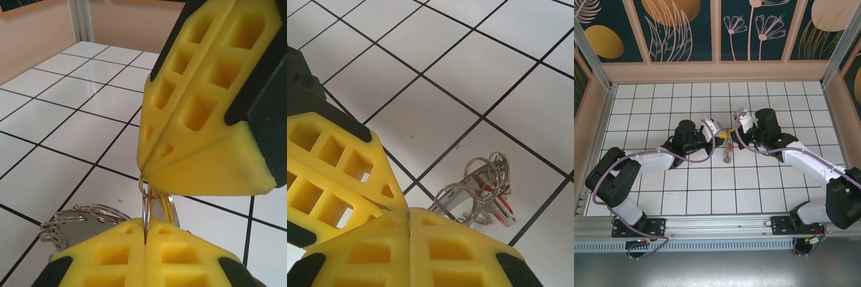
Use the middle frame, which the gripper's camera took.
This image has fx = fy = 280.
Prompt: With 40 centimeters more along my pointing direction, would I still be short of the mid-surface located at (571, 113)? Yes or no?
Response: no

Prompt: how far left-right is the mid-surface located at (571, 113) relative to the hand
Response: 6.6 inches to the right

